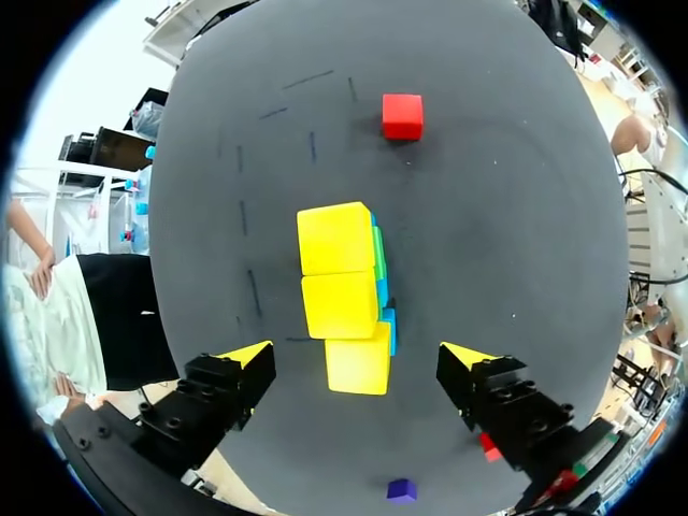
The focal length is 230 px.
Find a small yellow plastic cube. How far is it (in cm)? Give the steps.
Position in the image: (340, 301)
Endpoints: (337, 274), (345, 337)
Size in pixels = √((345 - 337)² + (337 - 274)²) = 64 px
Real size ≈ 2.9 cm
Distance = focal length × real size / size in pixels = 230 × 2.9 / 64 = 10.4 cm
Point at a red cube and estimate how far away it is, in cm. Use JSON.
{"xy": [402, 108], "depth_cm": 14.1}
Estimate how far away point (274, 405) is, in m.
0.218
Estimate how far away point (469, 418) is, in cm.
6.4
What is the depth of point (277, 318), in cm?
20.6
